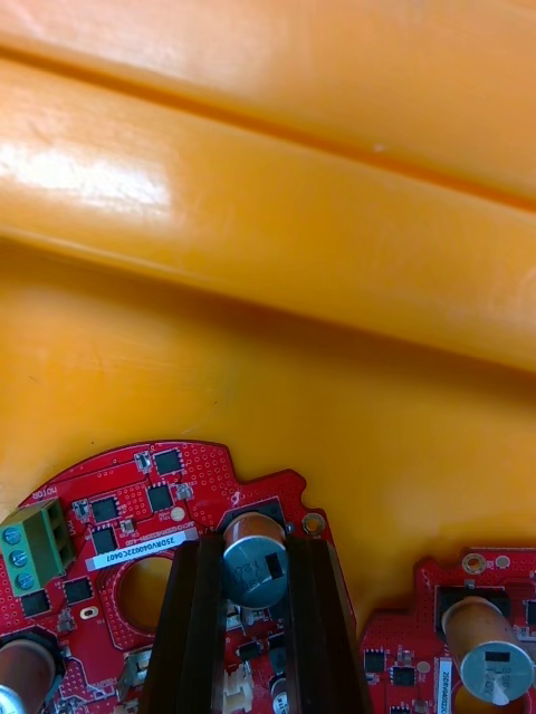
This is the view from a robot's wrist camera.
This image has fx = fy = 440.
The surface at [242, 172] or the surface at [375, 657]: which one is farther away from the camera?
the surface at [375, 657]
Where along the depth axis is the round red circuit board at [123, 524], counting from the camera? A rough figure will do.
107 millimetres
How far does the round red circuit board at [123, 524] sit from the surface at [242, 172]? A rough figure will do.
95 millimetres
